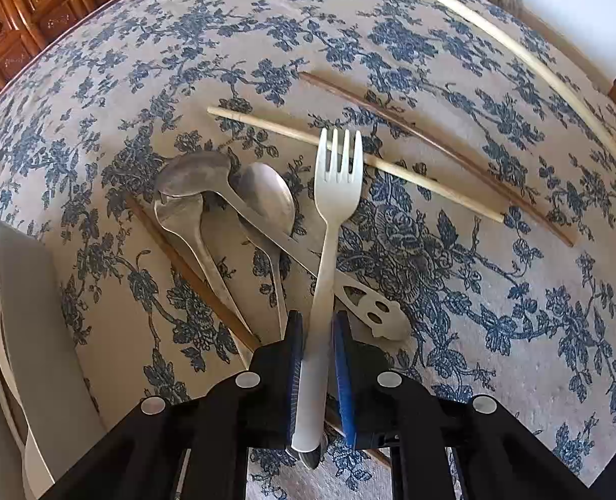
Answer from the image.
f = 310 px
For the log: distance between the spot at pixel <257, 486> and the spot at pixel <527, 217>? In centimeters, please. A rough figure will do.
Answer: approx 20 centimeters
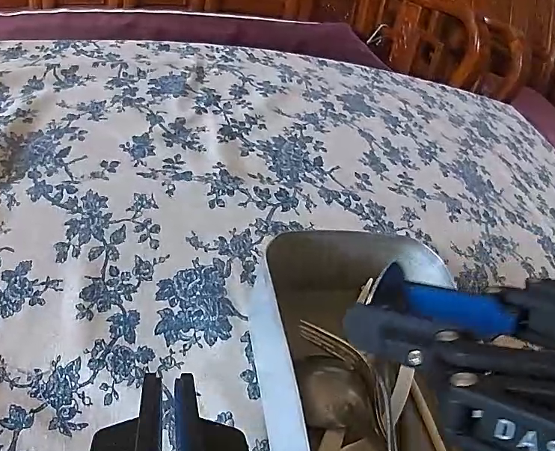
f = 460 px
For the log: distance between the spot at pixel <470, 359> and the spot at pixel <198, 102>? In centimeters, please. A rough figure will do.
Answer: approx 42 centimeters
